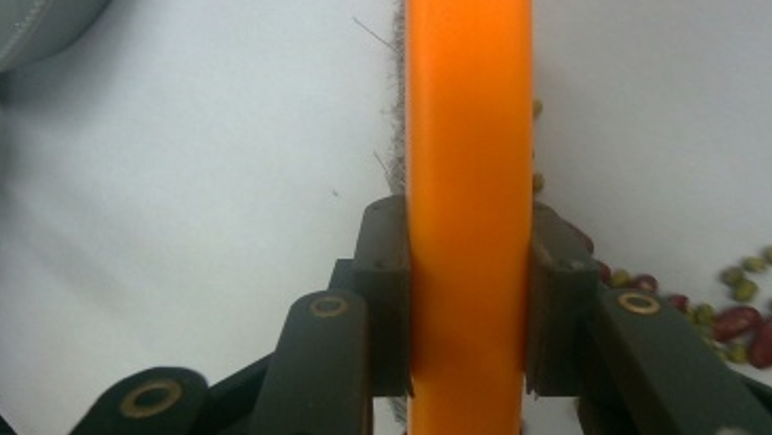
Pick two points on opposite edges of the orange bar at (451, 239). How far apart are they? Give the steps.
Physical size ≈ 2.1 cm
Opposite edges: (410, 239), (529, 239)
Size in the image = 529 − 410 = 119 px
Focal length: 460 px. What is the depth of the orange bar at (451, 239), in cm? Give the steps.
Distance from the camera = focal length × physical size / size in the image = 460 × 2.1 / 119 = 8.1 cm
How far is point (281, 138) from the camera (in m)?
0.167
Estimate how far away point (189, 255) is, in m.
0.189
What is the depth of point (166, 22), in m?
0.187
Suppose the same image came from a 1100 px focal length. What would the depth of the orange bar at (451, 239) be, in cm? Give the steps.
Distance from the camera = focal length × physical size / size in the image = 1100 × 2.1 / 119 = 19.4 cm
